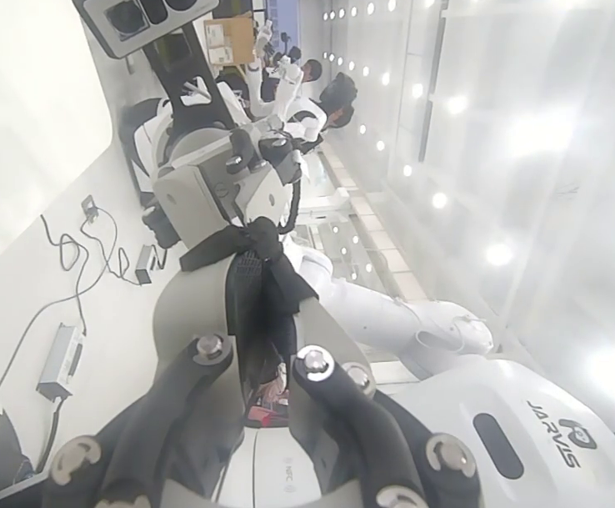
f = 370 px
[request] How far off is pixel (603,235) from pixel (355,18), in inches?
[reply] Around 240.3 in
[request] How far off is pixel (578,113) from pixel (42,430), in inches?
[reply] Around 217.3 in
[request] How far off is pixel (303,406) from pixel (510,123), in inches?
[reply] Around 238.0 in
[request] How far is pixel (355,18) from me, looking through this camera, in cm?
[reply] Around 778.6 cm
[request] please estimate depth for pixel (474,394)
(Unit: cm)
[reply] Around 45.8 cm
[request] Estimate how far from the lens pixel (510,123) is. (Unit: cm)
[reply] Around 525.3 cm
